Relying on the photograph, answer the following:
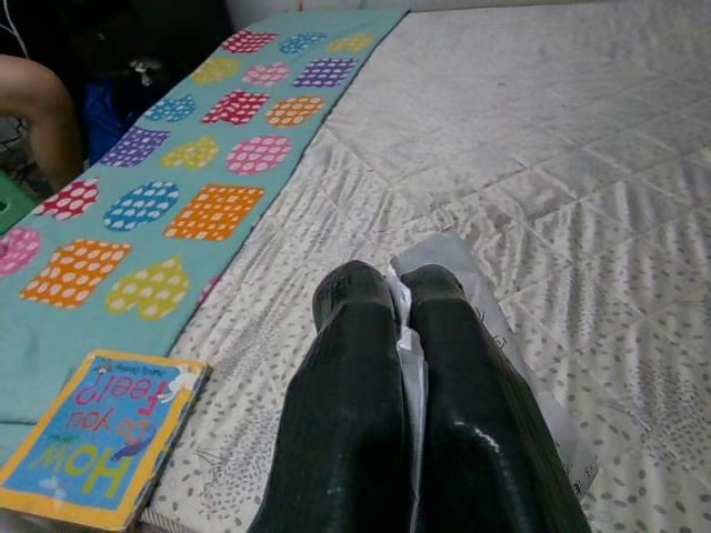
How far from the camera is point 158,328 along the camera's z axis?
599mm

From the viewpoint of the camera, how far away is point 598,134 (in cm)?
72.4

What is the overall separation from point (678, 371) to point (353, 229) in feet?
1.382

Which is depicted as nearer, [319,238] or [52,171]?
[319,238]

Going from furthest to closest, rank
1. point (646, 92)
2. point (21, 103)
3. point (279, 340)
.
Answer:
point (21, 103) > point (646, 92) > point (279, 340)

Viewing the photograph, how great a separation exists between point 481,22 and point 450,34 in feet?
0.312

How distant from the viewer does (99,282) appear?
2.238 feet

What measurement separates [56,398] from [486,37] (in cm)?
109.2

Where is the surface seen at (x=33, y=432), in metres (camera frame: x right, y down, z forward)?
(-0.359, 0.188, 0.502)

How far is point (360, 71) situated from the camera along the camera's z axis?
1042 mm

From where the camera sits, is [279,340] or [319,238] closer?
[279,340]

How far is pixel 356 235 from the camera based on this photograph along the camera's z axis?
0.656 metres

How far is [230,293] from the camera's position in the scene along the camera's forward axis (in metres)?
0.622

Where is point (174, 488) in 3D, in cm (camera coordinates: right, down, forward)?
(-18.0, 22.4, 44.7)

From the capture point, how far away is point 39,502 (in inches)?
17.55

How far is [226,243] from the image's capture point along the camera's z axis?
696 mm

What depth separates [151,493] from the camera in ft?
1.468

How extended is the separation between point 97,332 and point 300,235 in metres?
0.308

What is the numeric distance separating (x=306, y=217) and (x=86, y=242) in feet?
1.263

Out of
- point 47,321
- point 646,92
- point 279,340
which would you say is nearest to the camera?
point 279,340

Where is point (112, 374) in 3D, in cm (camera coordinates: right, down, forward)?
(-29.6, 13.5, 54.7)

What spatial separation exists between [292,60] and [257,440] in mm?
959

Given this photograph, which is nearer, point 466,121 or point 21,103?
point 466,121
